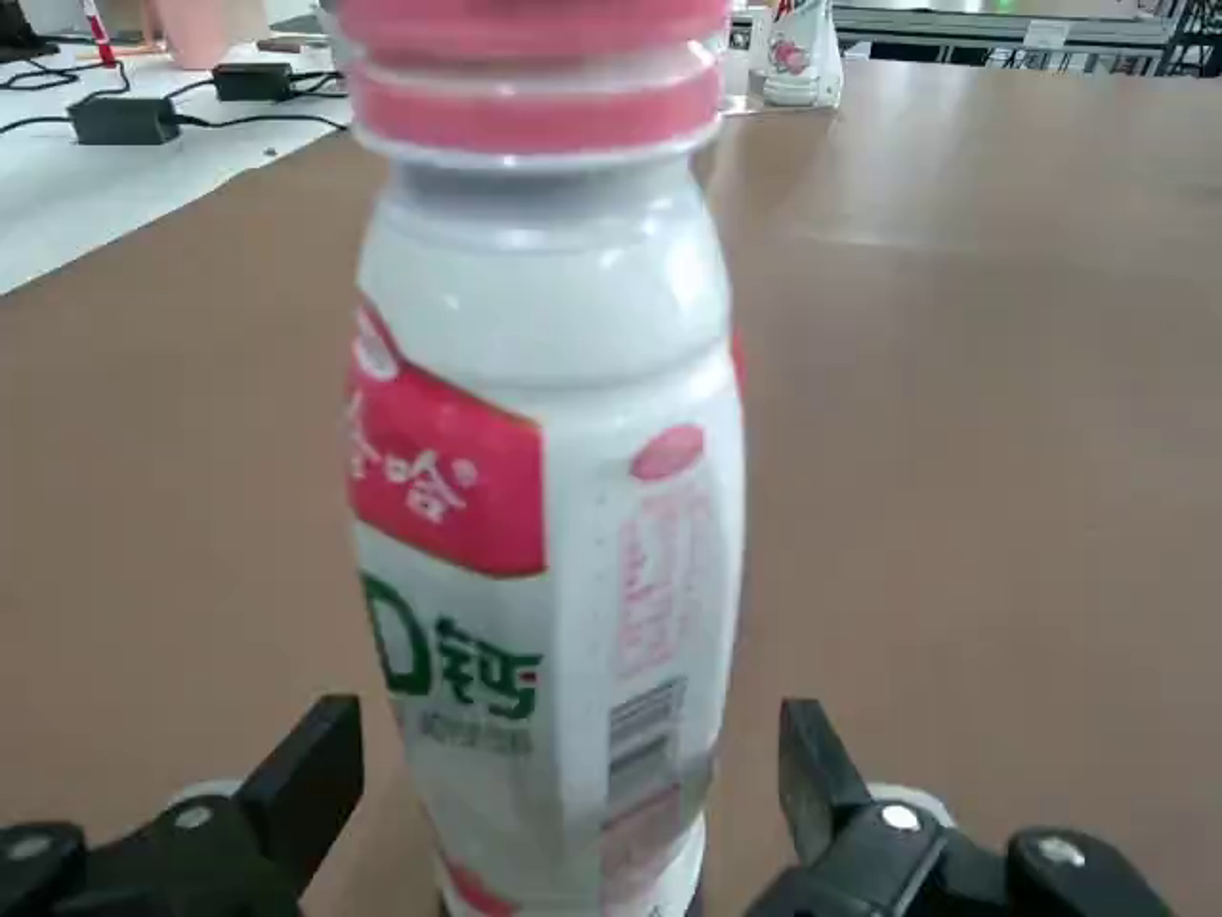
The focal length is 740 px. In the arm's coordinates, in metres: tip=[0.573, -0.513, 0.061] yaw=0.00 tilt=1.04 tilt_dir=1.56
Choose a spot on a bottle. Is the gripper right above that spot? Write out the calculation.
Bottle: pixel (545, 415)
Going straight down, the gripper lands at: (582, 851)
Gap right in the picture ≈ 0.001 m
Gap up in the picture ≈ -0.025 m, ignoring height (the point only appears above the landing spot because of the viewpoint)
Picture right, in the arm's axes = (cos(yaw), sin(yaw)) = (cos(0.00), sin(0.00)) = (1.000, 0.000)
Picture up, in the arm's axes = (-sin(yaw), cos(yaw)) = (0.000, 1.000)
Move = gap right * picture right + gap up * picture up = 0.001 * (1.000, 0.000) + (-0.025) * (0.000, 1.000) = (0.001, -0.025) m
New position = tip + move = (0.573, -0.513) + (0.001, -0.025) = (0.574, -0.538) m
Length of the move = sqrt(0.001^2 + (-0.025)^2) = 0.025 m
Lined up (within 0.02 m)? 0.025 >= 0.02, so no
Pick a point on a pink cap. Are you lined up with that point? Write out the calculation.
Pink cap: pixel (451, 29)
Going straight down, the gripper lands at: (582, 851)
Gap right in the picture ≈ -0.006 m
Gap up in the picture ≈ -0.018 m, ignoring height (the point only appears above the landing spot because of the viewpoint)
Picture right, in the arm's axes = (cos(yaw), sin(yaw)) = (cos(0.00), sin(0.00)) = (1.000, 0.000)
Picture up, in the arm's axes = (-sin(yaw), cos(yaw)) = (0.000, 1.000)
Move = gap right * picture right + gap up * picture up = -0.006 * (1.000, 0.000) + (-0.018) * (0.000, 1.000) = (-0.006, -0.018) m
New position = tip + move = (0.573, -0.513) + (-0.006, -0.018) = (0.567, -0.531) m
Length of the move = sqrt((-0.006)^2 + (-0.018)^2) = 0.019 m
Lined up (within 0.02 m)? 0.019 < 0.02, so yes
